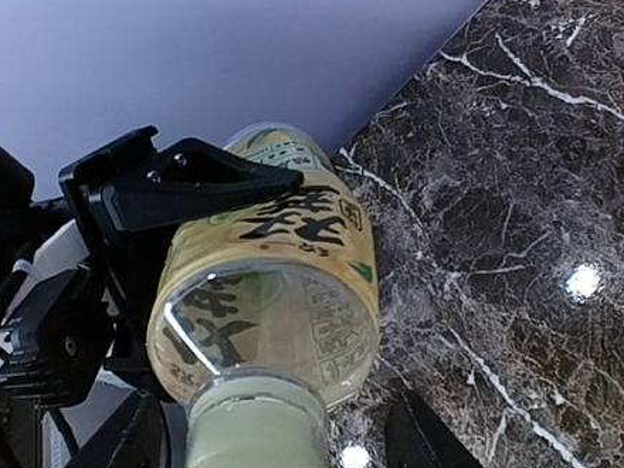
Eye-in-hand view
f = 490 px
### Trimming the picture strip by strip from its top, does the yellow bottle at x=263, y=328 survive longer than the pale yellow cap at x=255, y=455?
No

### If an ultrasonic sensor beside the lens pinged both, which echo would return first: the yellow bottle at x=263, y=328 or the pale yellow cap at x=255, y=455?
The pale yellow cap

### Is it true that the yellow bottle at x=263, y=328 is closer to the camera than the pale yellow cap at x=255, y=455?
No

